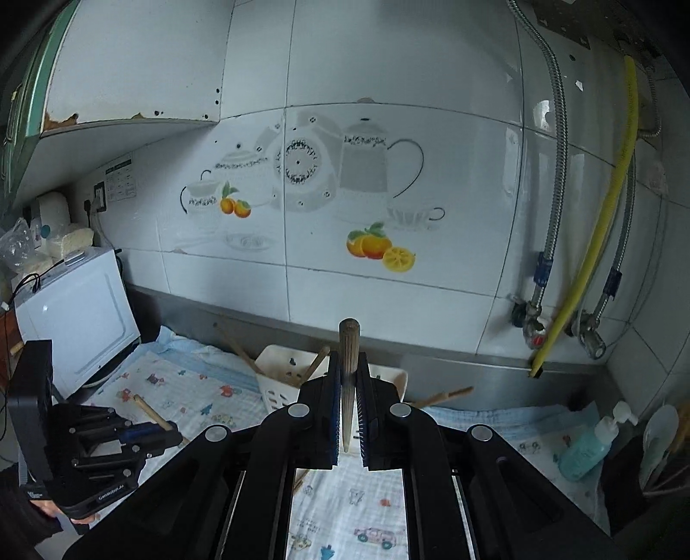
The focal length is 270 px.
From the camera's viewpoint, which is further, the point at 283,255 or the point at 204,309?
the point at 204,309

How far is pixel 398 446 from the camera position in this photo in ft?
0.229

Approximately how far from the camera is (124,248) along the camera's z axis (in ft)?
1.745

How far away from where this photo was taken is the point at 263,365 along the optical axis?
0.348 metres

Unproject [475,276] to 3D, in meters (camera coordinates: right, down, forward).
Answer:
(0.189, -0.024, 0.347)

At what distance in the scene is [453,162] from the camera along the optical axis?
28.9 centimetres

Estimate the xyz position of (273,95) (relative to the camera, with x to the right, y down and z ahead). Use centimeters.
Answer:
(-10.3, -29.0, 30.0)

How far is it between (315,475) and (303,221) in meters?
0.374

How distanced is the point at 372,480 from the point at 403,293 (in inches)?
11.16

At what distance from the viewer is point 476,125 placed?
25.7 cm

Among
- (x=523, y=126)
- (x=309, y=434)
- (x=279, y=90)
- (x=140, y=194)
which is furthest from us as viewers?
(x=140, y=194)

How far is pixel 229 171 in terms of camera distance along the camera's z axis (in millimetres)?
371

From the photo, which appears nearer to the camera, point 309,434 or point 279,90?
point 309,434

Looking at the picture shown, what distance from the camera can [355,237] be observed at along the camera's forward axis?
0.371m

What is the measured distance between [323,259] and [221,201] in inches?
8.14

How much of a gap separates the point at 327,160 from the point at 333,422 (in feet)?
1.105

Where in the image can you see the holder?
[276,379]

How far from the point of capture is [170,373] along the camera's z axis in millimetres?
459
